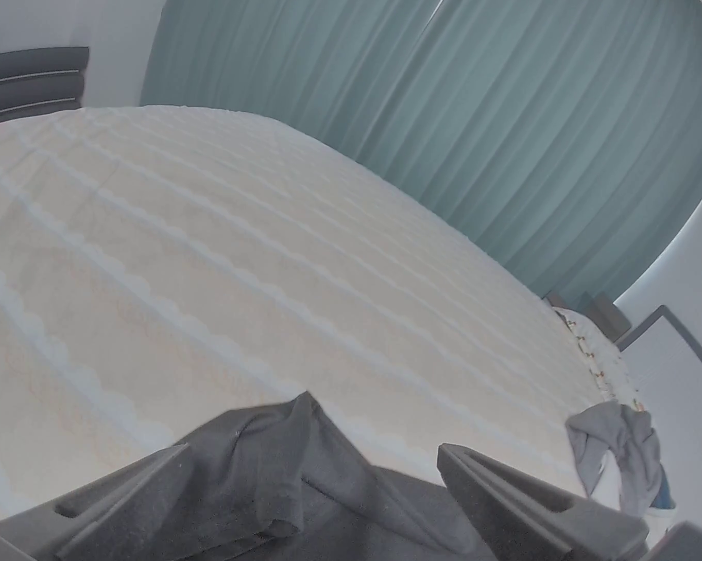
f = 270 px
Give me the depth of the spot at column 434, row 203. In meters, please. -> approximately 1.351m
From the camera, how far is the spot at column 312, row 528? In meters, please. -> approximately 0.102m
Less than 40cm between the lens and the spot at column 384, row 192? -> no
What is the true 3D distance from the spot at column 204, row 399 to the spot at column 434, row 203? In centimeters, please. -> approximately 140.4cm
